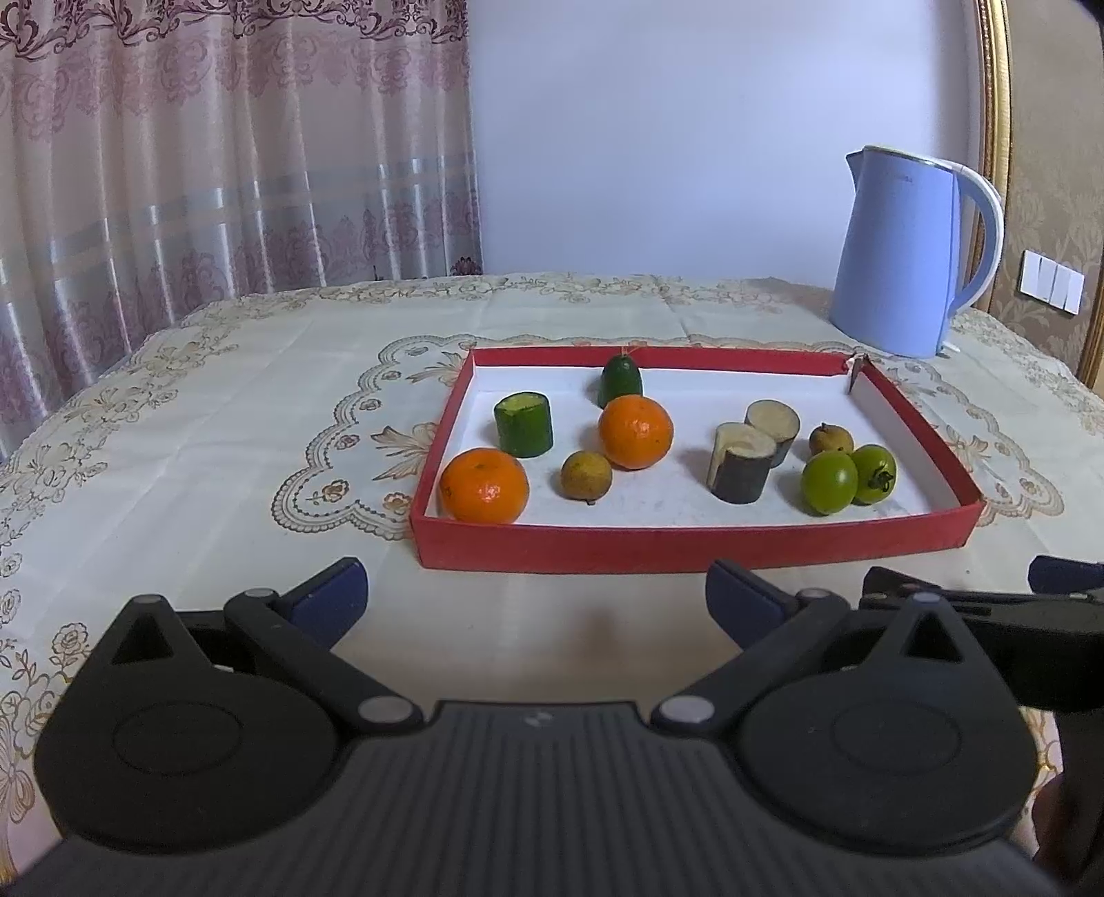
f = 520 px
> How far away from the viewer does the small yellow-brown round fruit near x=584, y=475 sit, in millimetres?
260mm.
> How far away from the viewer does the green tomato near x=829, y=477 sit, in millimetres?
245mm.
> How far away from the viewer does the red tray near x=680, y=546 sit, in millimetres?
217mm.
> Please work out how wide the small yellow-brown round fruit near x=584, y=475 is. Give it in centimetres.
3cm.
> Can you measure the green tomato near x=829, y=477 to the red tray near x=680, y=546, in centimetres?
10cm.
